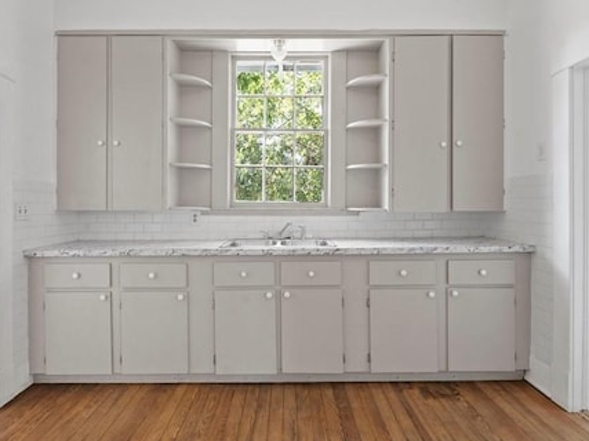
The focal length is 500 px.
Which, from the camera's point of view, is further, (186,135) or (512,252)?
(186,135)

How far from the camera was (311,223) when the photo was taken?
13.6 feet

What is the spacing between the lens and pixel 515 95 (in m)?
3.63

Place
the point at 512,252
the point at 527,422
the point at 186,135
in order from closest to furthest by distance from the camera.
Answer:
the point at 527,422
the point at 512,252
the point at 186,135

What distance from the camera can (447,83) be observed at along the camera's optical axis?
3.71 metres

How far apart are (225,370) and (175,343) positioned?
384 mm

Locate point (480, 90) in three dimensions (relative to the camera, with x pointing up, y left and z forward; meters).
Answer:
(0.98, -1.39, 3.71)

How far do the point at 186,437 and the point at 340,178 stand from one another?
2259 mm

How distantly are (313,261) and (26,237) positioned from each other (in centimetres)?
198

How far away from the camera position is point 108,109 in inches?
144

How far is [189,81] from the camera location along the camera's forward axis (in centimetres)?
392

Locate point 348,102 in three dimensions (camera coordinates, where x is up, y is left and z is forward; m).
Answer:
(0.98, -0.44, 4.09)

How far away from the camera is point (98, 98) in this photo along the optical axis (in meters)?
3.65

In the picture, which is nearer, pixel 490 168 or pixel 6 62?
pixel 6 62

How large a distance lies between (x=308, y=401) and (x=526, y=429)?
124 cm

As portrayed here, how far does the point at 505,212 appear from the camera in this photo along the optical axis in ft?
12.6

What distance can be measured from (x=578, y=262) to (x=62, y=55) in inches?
150

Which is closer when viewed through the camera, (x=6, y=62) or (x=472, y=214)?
(x=6, y=62)

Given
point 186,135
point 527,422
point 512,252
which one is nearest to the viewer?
point 527,422

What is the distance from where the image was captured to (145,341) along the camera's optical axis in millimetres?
3408

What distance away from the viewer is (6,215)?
3.13 m

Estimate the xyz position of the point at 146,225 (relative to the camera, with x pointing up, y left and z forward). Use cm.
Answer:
(-4, 122, 406)

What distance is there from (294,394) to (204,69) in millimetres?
2620
